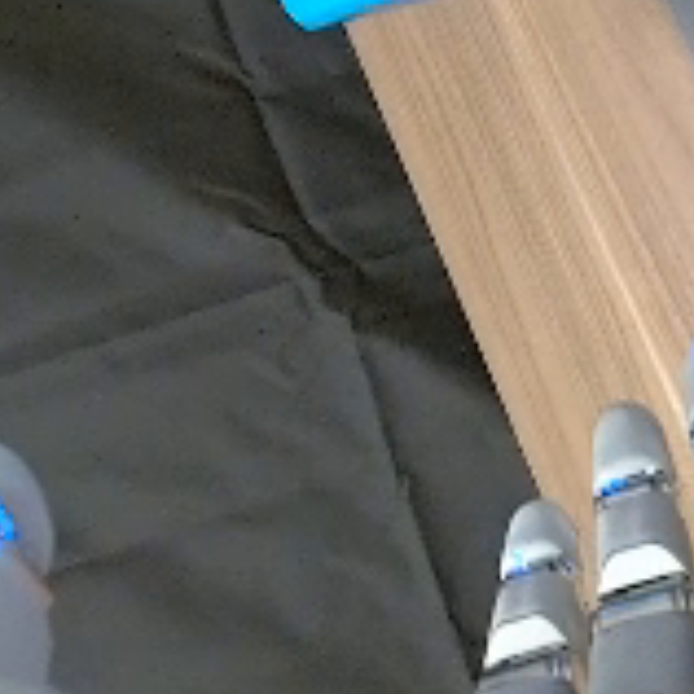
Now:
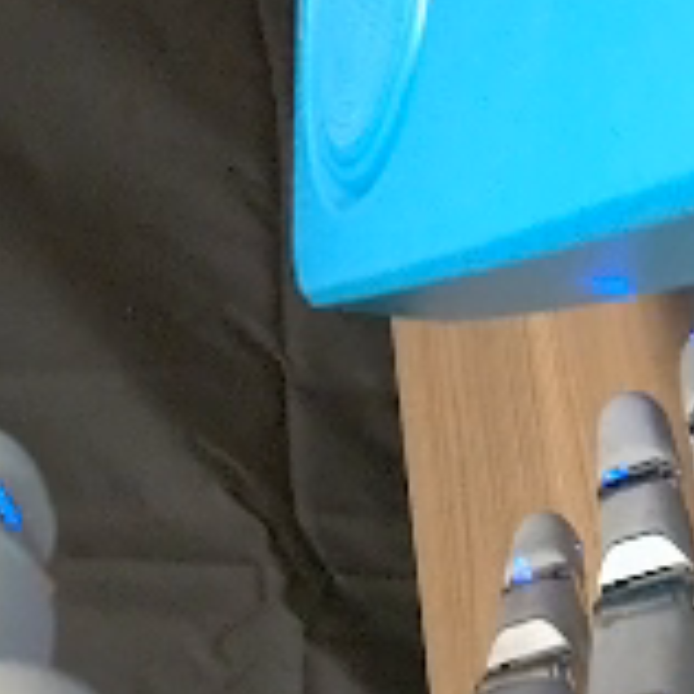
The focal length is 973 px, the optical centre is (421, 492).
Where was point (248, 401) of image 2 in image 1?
[229, 132]
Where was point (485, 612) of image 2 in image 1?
[506, 246]
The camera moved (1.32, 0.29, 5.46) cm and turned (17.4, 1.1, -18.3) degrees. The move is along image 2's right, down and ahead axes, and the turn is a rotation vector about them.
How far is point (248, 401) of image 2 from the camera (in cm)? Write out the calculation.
Match in image 1: (229, 132)
Lens distortion: small, but non-square pixels can throw off triangulation
Depth ~ 55.4 cm
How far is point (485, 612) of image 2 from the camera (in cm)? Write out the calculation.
Match in image 1: (506, 246)
Lens distortion: small, but non-square pixels can throw off triangulation
Depth ~ 40.6 cm
